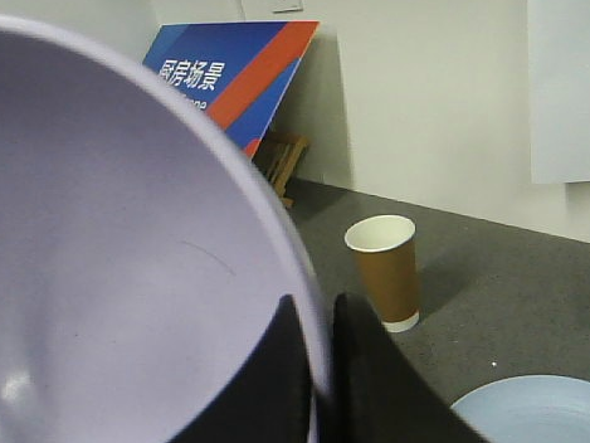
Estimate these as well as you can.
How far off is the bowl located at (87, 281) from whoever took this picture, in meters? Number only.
0.169
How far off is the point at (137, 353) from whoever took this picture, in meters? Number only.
0.167
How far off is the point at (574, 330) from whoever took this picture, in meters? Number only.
0.673
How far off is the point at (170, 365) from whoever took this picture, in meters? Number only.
0.164
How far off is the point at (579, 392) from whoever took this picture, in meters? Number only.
0.586
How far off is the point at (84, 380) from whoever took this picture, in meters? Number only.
0.171
